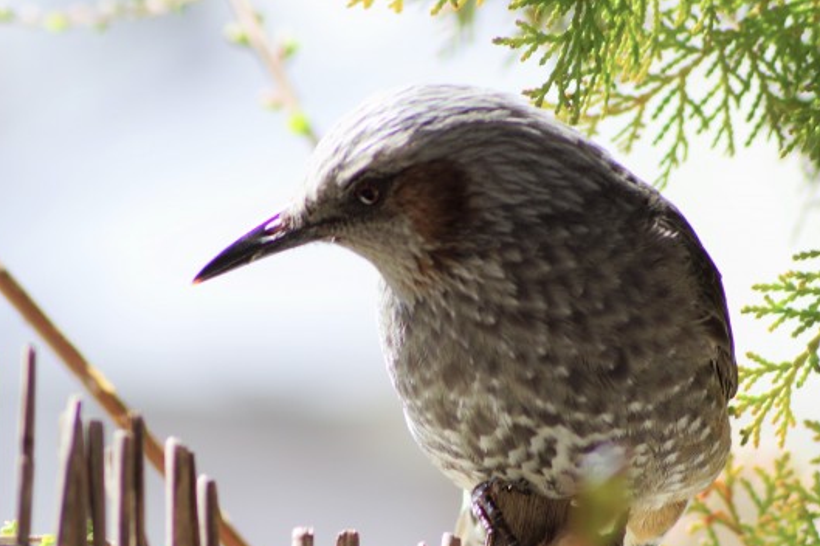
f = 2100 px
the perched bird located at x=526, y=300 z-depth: 52 centimeters
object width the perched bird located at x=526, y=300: 9 centimeters
